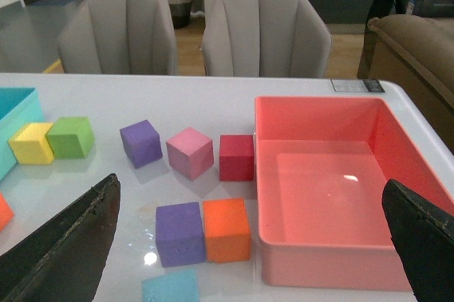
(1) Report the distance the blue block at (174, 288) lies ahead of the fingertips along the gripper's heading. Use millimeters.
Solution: The forward distance from the fingertips along the gripper's pointing direction to the blue block at (174, 288) is 133 millimeters.
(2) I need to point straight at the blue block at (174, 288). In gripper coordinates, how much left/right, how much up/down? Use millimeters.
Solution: In the end effector's frame, pointing the fingers straight at the blue block at (174, 288) calls for a shift of 65 millimeters to the left and 272 millimeters down.
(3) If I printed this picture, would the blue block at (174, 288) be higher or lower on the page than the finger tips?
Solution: In the picture, the blue block at (174, 288) appears lower than the finger tips.
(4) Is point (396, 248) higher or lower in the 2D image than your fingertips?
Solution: Point (396, 248) is lower in the 2D image.
